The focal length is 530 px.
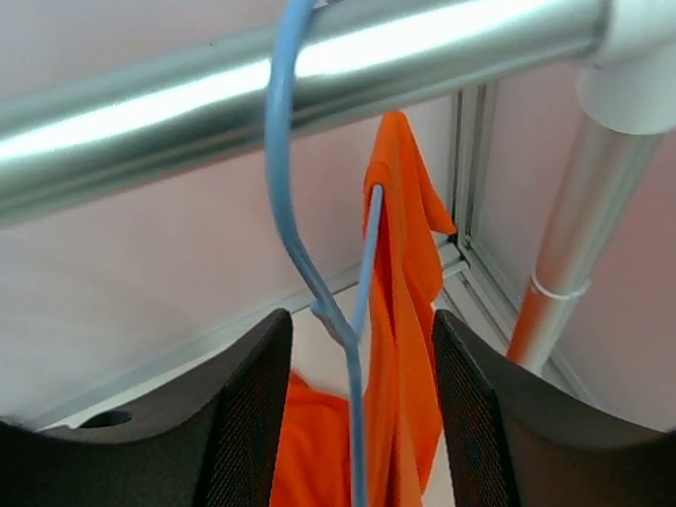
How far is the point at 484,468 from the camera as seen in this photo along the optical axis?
8.8cm

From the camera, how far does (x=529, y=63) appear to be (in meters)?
0.093

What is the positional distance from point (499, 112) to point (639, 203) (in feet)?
0.582

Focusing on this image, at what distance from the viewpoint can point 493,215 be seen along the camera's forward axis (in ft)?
1.980

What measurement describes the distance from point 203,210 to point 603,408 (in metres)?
0.451

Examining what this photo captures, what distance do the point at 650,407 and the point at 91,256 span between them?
50.7cm

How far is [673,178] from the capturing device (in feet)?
1.047

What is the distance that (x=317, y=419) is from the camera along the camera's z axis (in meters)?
0.539

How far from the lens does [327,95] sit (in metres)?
0.087

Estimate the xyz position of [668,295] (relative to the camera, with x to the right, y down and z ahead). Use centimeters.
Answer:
(24.0, 3.1, 37.0)

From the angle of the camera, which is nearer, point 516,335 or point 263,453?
point 263,453

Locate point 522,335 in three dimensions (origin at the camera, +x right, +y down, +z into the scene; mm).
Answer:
(85, 38, 240)

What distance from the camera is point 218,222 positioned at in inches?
19.68

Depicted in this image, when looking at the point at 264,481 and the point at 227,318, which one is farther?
the point at 227,318

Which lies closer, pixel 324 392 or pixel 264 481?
pixel 264 481

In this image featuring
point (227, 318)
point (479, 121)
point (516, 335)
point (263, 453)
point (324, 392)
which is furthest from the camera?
point (227, 318)

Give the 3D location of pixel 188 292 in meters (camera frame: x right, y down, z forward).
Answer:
(-0.156, 0.041, 0.565)

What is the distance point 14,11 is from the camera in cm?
30.1

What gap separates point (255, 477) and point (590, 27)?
10.6cm

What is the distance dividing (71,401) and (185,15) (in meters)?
0.470

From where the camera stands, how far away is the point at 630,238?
0.386 m

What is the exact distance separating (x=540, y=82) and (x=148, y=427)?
0.419 meters

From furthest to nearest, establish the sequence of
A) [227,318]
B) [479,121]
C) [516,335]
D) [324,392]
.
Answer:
[227,318], [324,392], [479,121], [516,335]
